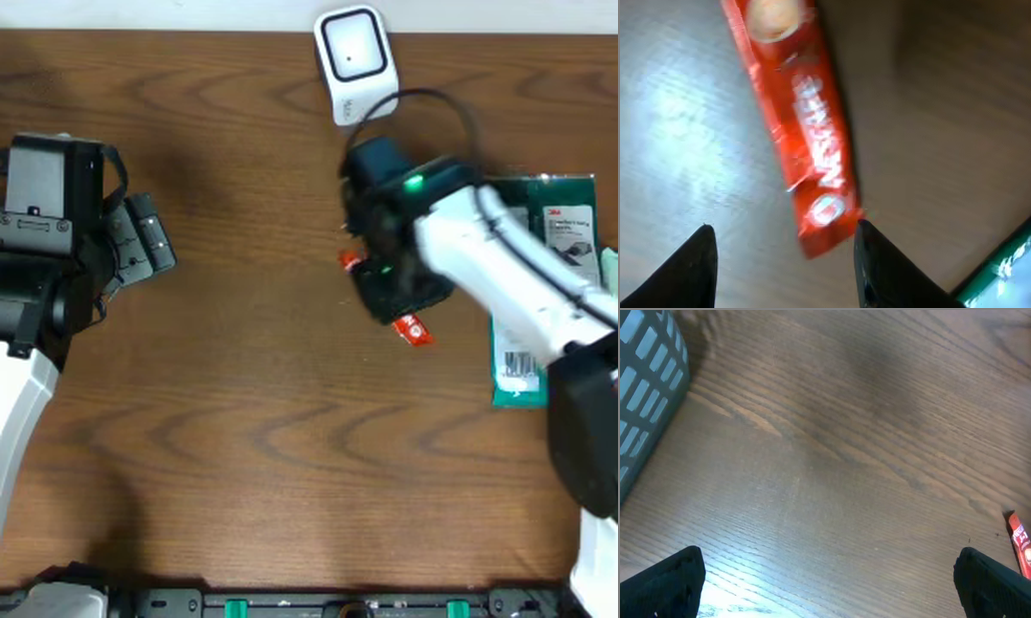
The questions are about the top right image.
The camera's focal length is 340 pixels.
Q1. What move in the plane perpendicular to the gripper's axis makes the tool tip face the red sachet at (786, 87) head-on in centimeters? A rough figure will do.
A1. right: 0 / up: 3

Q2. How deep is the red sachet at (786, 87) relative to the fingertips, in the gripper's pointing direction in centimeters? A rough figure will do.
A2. 5

